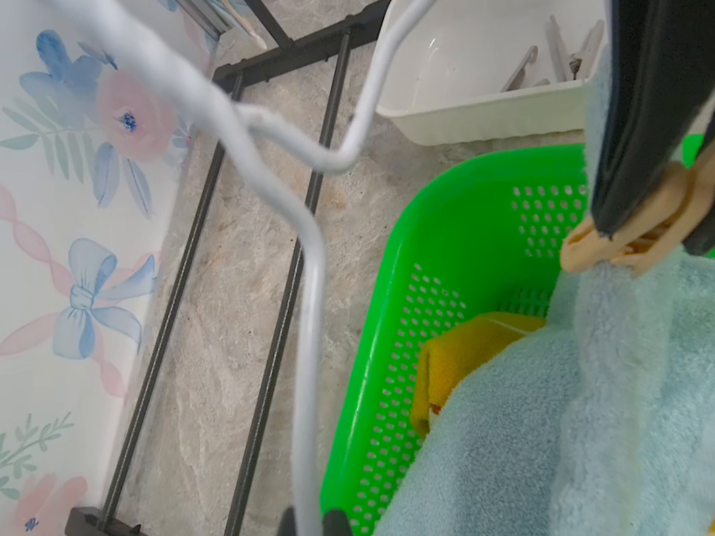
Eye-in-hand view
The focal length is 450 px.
**what is distance of point [467, 237] to the camera
Give it in metres.**
0.320 metres

**0.39 metres: is point [212, 32] farther than that from the camera? Yes or no?**
yes

**At what distance from the camera does point [173, 366] appear? Give it in metres.**
0.523 metres

**How far into the scene is point [153, 18], counting from the camera? Give it in metres.**
0.682 metres

**is point [159, 179] nearer to camera compared to point [610, 356]
Yes or no?**
no

**how far away is point [21, 388] from the camera in this shot
Give it in metres.**
0.480 metres

**How far is point [159, 179] to point [173, 366]? Give it in metres.**
0.286 metres

